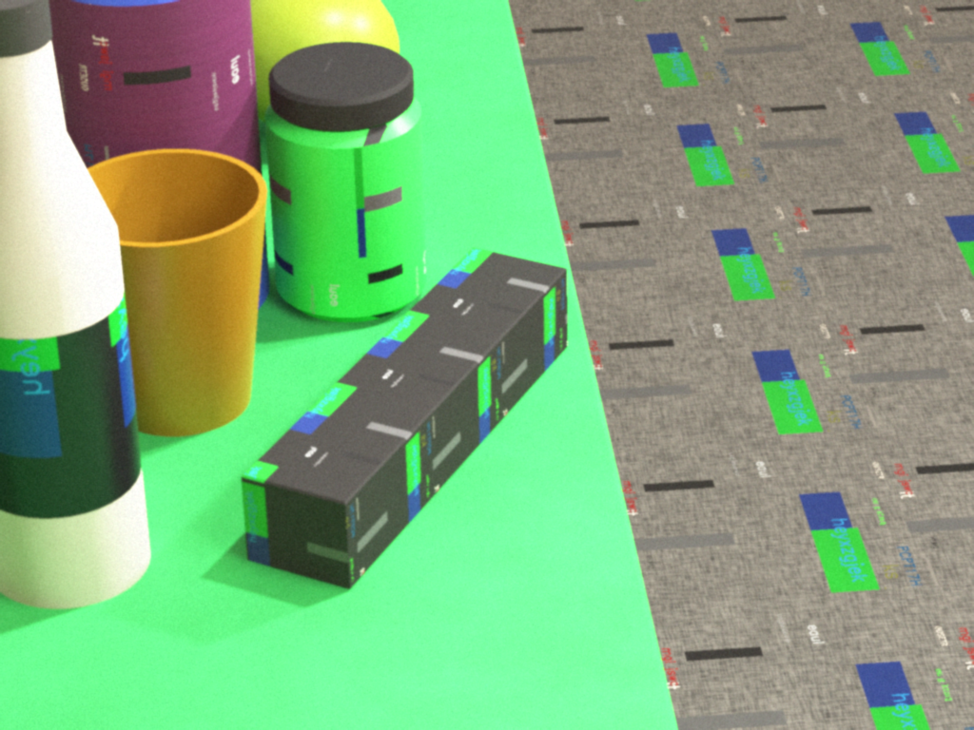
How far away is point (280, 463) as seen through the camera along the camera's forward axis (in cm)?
100.1

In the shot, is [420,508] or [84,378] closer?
[84,378]

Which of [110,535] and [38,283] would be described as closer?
[38,283]

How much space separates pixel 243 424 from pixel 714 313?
1759 mm

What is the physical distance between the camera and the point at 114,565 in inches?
39.07

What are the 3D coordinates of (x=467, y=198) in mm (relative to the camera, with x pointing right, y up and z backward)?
(-9, 78, -1260)

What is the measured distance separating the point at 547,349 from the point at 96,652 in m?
0.250

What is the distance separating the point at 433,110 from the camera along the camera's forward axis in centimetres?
134.0

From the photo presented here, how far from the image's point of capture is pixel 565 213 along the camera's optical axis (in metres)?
3.016

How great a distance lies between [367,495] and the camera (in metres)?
0.994

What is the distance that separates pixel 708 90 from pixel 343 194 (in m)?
2.190

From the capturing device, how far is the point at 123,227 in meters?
1.103

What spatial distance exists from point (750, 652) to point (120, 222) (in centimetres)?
132.0

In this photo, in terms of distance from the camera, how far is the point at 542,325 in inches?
43.79

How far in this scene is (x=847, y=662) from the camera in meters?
2.316

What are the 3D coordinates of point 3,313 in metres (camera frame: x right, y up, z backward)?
(-0.165, 0.018, -0.928)

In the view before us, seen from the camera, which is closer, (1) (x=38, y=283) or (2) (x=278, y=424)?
(1) (x=38, y=283)
